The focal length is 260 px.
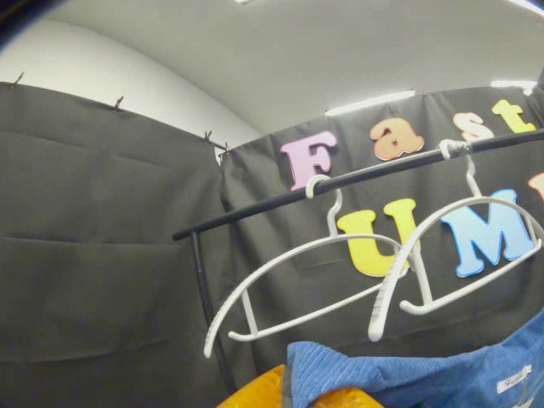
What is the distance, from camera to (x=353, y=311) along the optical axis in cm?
80.5

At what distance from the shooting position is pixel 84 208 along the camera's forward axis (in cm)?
69.8

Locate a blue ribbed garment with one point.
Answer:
(462, 380)

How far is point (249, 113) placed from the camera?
2.815m

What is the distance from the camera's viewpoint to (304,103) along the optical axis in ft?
8.732

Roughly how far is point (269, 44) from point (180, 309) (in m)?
2.286

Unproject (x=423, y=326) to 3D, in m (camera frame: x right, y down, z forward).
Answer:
(0.528, 0.479, 0.666)

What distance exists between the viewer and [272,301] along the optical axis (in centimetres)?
97.3

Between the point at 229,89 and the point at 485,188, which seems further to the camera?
the point at 229,89

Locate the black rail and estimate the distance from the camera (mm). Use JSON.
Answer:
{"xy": [391, 167], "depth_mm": 299}

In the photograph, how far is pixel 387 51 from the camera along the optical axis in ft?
5.681

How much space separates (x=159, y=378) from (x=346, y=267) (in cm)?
84.5

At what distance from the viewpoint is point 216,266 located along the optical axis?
1.046m

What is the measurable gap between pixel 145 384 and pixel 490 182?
1.550 metres

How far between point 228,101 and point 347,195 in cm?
215.1

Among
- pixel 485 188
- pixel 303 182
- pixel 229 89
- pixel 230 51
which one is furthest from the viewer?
pixel 229 89

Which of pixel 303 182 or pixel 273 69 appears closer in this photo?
pixel 303 182

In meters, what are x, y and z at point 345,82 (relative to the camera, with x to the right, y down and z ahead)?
(0.715, -1.470, 2.271)

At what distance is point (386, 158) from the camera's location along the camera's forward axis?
1.059 meters
